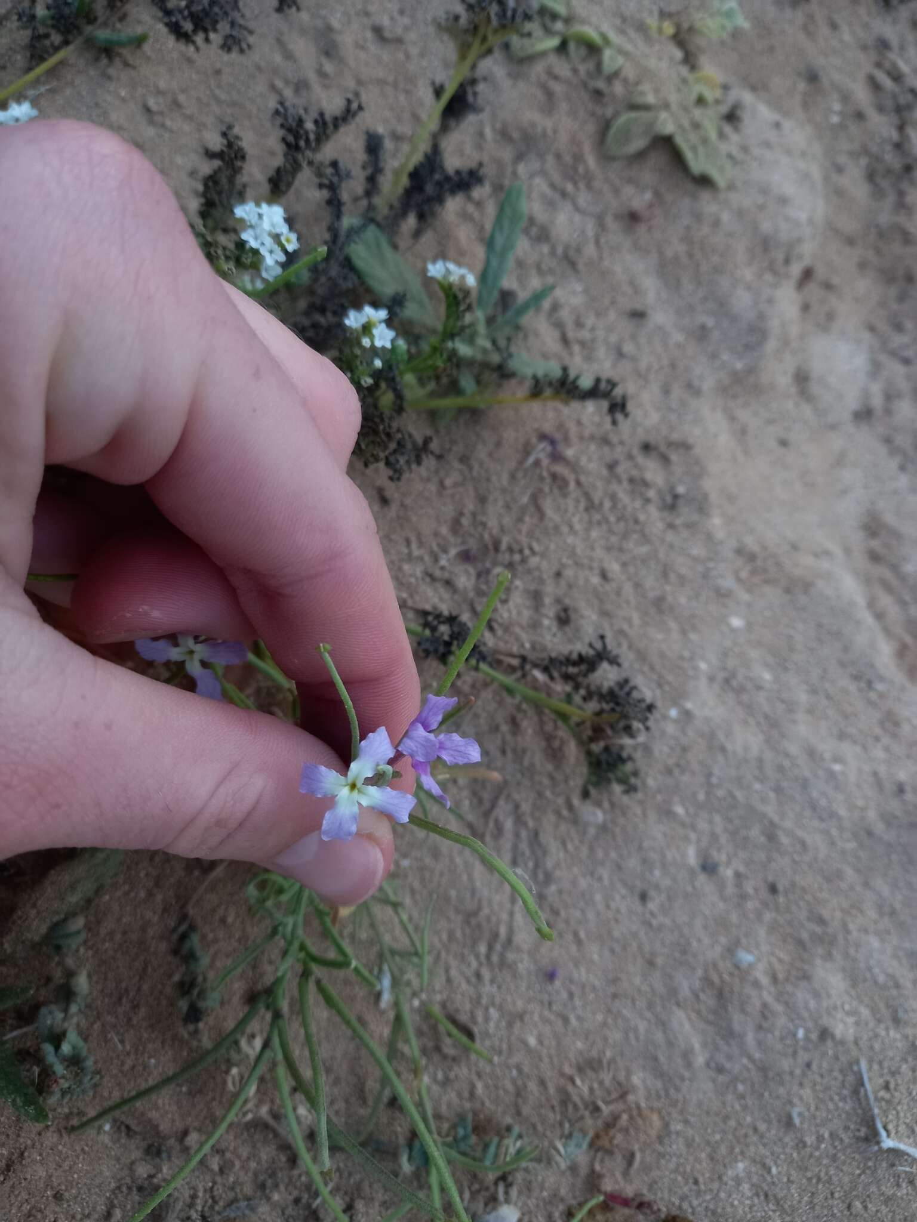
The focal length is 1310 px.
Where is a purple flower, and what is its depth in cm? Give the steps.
Position in the image: (357, 788)
Edge pixels: (322, 820), (394, 753)
Span in pixels = sqrt((394 - 322)^2 + (820 - 753)^2) = 98 px
Real span ≈ 1.4 cm
Distance = focal length * real span / span in pixels = 1310 * 1.4 / 98 = 18.7 cm
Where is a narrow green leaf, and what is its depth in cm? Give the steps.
Position in the image: (501, 244)
Edge pixels: (482, 313), (520, 182)
Span in pixels = sqrt((520 - 482)^2 + (313 - 182)^2) = 136 px
Real span ≈ 3.0 cm
Distance = focal length * real span / span in pixels = 1310 * 3.0 / 136 = 28.9 cm
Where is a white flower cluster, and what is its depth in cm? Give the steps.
Position in the image: (267, 235)
Edge pixels: (251, 200), (282, 269)
Span in pixels = sqrt((282 - 251)^2 + (269 - 200)^2) = 76 px
Real span ≈ 1.4 cm
Distance = focal length * real span / span in pixels = 1310 * 1.4 / 76 = 24.1 cm
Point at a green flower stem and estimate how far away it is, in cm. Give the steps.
Position in the image: (180, 1072)
Edge pixels: (70, 1131), (265, 1001)
Span in pixels = sqrt((265 - 70)^2 + (1131 - 1001)^2) = 234 px
Real span ≈ 3.8 cm
Distance = focal length * real span / span in pixels = 1310 * 3.8 / 234 = 21.3 cm
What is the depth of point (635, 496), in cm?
30.0
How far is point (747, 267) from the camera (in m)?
0.34
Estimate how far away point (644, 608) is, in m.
0.29
